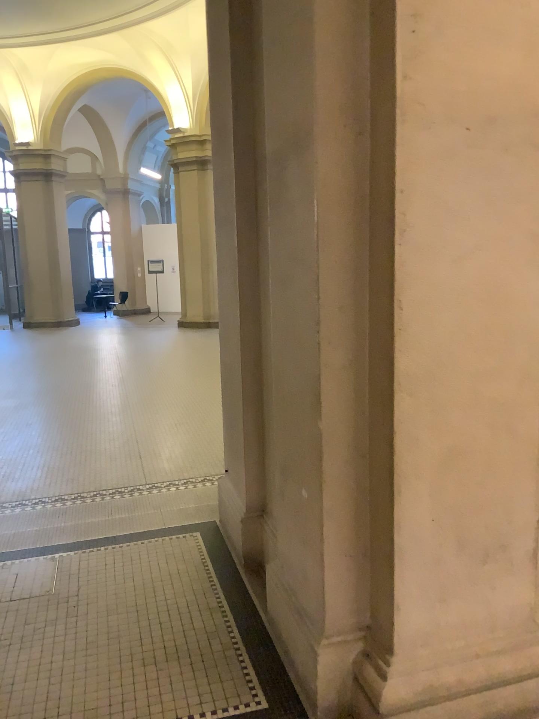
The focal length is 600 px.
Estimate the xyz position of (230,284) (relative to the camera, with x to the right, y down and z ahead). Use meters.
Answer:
(-0.19, -0.33, 2.92)

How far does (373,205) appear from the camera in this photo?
1.87 metres

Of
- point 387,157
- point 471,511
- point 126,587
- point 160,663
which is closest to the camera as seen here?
point 387,157

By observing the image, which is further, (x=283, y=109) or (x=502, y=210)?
(x=283, y=109)

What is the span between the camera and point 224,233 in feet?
9.81

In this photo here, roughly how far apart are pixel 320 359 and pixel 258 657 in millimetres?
1261

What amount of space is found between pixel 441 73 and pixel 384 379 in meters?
0.91

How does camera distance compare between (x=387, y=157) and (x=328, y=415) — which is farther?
(x=328, y=415)

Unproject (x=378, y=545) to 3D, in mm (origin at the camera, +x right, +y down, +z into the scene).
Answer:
(375, 655, 2023)

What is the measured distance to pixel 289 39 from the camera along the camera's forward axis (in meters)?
1.97

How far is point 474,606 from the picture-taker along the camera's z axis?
199 cm

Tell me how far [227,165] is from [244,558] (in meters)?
1.98

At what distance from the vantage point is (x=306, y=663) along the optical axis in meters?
2.09

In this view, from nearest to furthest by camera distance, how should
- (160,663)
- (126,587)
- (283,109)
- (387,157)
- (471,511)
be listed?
(387,157) → (471,511) → (283,109) → (160,663) → (126,587)

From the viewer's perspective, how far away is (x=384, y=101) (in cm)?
177

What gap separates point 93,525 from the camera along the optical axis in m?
3.57

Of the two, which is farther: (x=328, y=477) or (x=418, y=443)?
(x=328, y=477)

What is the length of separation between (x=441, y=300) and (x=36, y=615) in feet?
7.26

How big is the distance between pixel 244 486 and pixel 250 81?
1.98 meters

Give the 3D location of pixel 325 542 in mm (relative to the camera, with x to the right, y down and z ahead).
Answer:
(194, 646, 2023)

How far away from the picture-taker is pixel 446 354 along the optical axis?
6.01 feet

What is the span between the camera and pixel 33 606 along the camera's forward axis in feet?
8.93

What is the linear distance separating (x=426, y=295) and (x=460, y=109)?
0.54m
